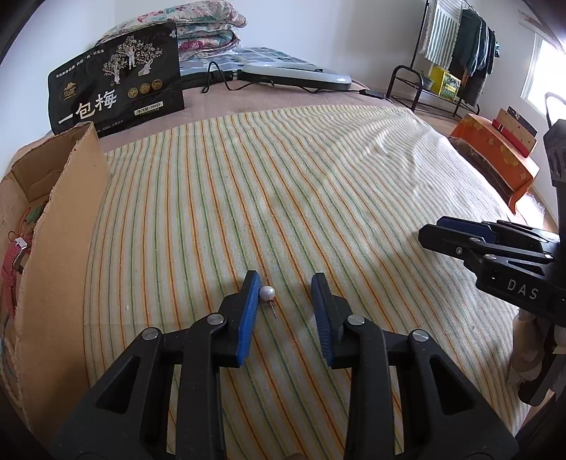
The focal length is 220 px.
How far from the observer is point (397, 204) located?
176mm

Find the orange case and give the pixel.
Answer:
(495,156)

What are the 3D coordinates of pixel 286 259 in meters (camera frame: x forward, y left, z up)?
(0.132, -0.002, -0.022)

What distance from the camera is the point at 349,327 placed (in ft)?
0.230

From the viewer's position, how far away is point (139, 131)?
0.769 ft

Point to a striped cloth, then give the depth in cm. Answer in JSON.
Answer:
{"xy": [318, 170], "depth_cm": 19.0}

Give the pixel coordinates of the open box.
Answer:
[60,198]

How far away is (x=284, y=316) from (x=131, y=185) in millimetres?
170

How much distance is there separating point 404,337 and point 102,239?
19.4cm

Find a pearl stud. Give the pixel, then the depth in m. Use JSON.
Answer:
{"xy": [267, 293], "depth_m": 0.112}

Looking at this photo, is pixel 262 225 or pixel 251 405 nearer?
pixel 251 405

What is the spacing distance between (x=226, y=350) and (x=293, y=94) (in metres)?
0.392

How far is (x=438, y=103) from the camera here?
180.3 centimetres

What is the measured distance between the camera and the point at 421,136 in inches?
11.16

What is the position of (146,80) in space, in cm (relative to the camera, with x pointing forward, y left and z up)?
(21.9, 20.0, 20.8)

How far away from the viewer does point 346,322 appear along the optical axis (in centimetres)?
7.3

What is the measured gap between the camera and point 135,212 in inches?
5.58

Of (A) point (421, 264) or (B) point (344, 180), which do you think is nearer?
(A) point (421, 264)

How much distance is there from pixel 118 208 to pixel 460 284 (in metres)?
0.288

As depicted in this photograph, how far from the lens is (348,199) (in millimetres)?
171

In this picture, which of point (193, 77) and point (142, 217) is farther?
point (193, 77)
